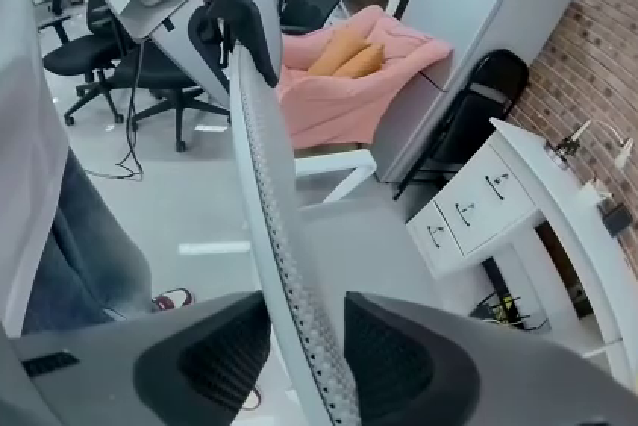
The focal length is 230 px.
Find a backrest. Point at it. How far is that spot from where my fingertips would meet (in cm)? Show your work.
Where the fingertips would meet: at (295, 289), depth ≈ 10.7 cm
Backrest: at (303, 329), depth ≈ 8.7 cm
Ahead = object depth - fingertip depth = 8.7 - 10.7 = -2.0 cm
Right of the fingertips ≈ 0.4 cm
Down from the fingertips ≈ 1.0 cm
Straight-line distance = √(ahead² + right² + down²) = √((-2.0)² + 0.4² + 1.0²) = 2.3 cm
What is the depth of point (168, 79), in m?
0.907
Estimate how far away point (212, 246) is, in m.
0.917
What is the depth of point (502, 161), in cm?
70.1
